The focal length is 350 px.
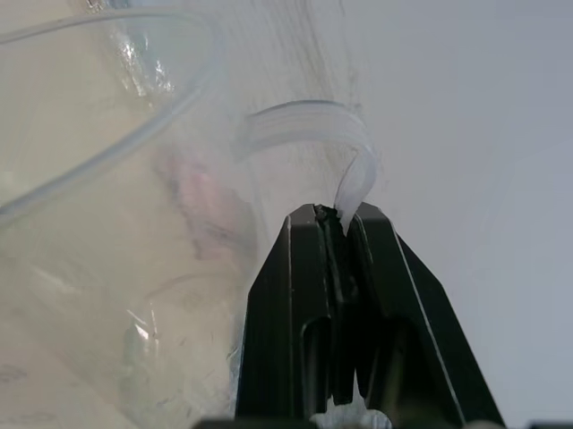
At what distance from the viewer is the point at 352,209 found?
0.07 m

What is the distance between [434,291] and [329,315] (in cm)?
1.8

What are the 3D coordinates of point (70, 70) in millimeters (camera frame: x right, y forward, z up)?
(-81, 131, 53)

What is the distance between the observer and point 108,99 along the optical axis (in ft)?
0.43

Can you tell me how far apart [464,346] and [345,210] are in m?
0.03

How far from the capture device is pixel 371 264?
6.2 cm

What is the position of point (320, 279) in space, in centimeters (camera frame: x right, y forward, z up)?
(0.6, 6.1, -1.2)

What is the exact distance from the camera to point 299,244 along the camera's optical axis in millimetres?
66

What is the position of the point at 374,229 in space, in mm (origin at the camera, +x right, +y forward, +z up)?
(17, 67, -3)

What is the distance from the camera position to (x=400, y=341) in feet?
0.19

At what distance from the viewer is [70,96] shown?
0.13 meters

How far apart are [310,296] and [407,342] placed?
0.02m

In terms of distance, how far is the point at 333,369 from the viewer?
6.1cm

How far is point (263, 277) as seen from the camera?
0.06 m

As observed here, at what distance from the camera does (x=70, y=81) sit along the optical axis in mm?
131
